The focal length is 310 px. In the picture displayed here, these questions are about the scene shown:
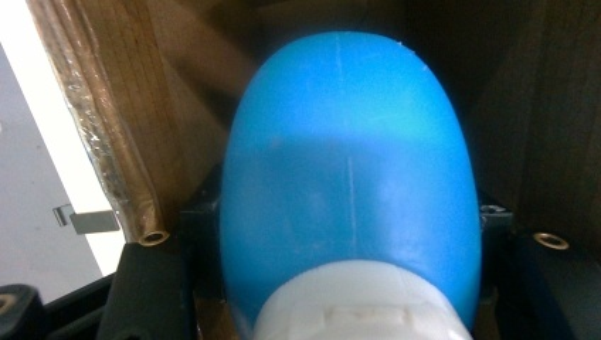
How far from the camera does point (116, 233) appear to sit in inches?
10.84

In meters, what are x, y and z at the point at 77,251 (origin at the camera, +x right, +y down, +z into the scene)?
(-0.748, 0.277, 1.026)

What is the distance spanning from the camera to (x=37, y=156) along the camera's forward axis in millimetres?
910

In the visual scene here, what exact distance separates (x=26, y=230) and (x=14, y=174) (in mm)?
200

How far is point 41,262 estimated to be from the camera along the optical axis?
105.2cm

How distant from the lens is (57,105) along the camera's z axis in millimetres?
237

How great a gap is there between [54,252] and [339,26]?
1.26 m

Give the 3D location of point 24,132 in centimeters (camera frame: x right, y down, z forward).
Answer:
(-79.8, -10.8, 88.6)

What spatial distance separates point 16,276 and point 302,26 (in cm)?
142.1

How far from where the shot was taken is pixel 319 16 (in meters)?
0.19

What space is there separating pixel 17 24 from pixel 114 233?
17.4 cm

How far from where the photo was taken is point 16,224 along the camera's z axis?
39.53 inches

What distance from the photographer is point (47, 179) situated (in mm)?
936

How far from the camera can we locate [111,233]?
0.904ft

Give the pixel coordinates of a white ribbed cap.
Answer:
(362,305)
